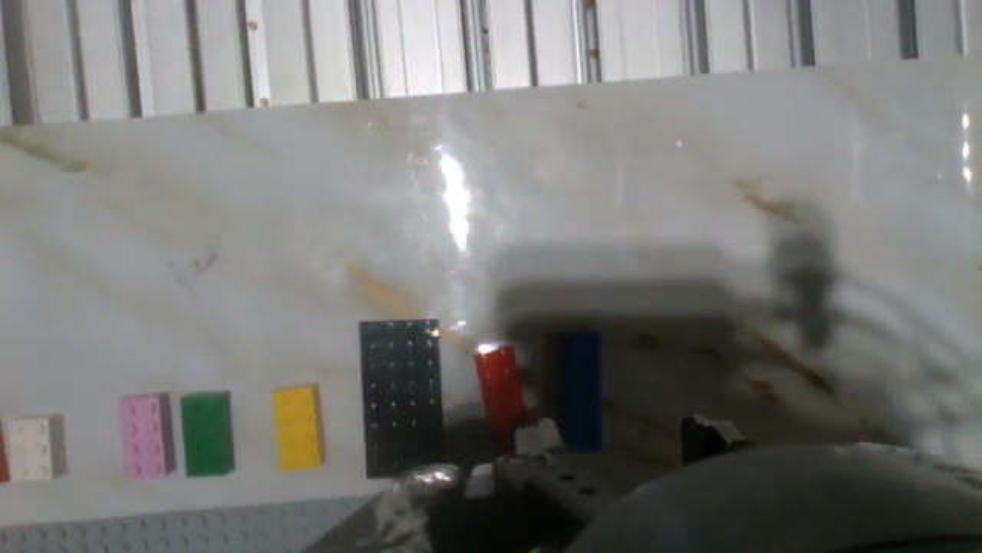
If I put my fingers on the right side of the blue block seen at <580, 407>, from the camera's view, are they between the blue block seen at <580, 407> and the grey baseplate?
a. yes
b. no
b
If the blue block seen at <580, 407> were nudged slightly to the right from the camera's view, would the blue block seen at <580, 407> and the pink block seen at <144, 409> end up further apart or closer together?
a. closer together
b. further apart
b
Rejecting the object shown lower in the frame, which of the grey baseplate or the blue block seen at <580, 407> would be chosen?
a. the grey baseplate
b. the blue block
b
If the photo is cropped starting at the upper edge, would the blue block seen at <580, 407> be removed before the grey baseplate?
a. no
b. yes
b
